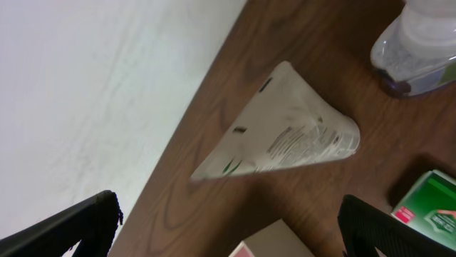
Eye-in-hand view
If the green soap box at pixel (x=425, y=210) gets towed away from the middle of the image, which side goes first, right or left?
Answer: Right
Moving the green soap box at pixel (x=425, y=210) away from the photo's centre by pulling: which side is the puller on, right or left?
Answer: Right
